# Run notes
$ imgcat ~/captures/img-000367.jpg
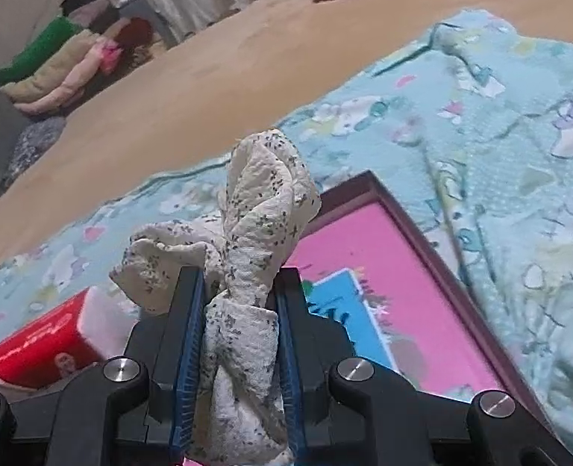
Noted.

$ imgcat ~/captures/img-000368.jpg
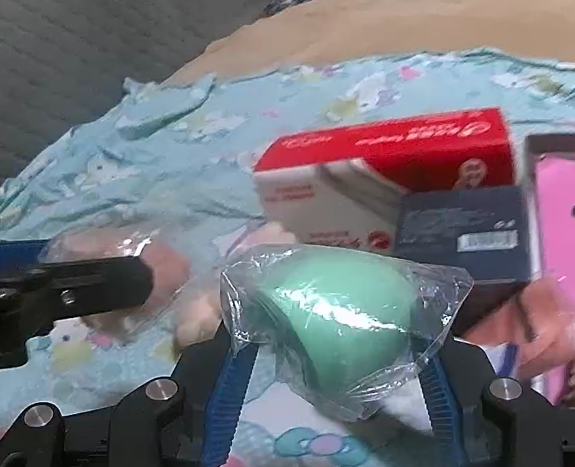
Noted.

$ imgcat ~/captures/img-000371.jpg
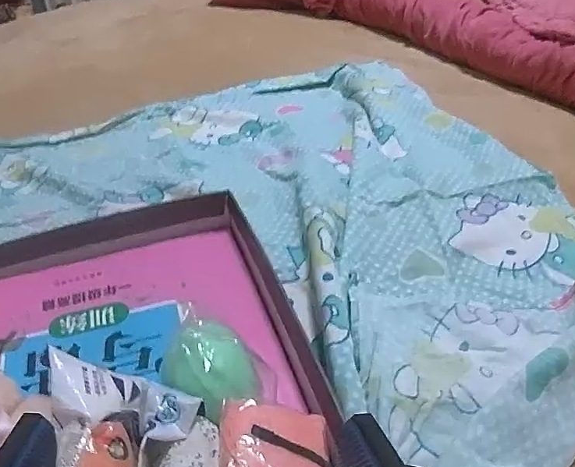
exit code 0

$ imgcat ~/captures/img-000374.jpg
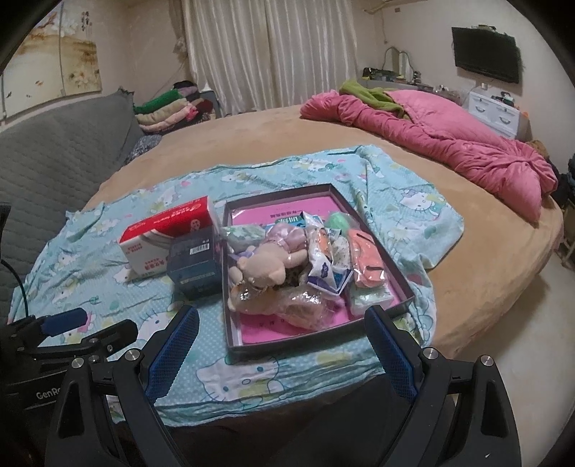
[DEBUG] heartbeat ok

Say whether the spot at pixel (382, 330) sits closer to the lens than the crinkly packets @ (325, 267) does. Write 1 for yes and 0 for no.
1

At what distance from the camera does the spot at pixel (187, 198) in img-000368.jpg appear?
451 mm.

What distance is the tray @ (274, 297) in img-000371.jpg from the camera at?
261 mm.

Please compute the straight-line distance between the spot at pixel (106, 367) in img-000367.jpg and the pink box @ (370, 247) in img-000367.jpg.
289 mm.

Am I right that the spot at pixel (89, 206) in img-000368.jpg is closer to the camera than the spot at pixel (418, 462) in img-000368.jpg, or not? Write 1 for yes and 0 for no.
0

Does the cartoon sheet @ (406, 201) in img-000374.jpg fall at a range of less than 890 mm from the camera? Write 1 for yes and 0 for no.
1

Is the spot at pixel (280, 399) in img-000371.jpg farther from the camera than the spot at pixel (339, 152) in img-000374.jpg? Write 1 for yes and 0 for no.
0

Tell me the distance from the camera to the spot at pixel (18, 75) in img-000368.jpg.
640 mm.

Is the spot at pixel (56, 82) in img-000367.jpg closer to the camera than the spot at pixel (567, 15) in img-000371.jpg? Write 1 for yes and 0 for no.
0

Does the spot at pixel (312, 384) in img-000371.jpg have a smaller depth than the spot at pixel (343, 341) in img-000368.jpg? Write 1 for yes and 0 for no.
0

